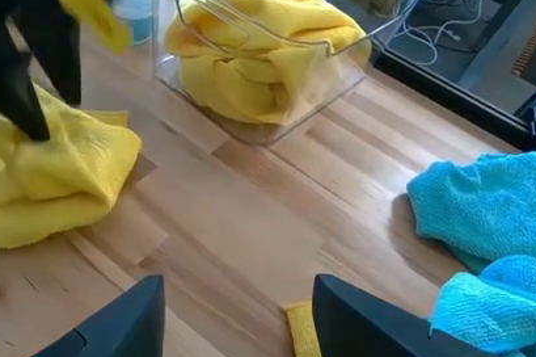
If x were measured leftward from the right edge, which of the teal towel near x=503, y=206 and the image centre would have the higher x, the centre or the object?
the centre

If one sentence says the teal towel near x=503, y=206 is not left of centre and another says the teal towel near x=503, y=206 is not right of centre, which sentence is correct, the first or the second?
the first

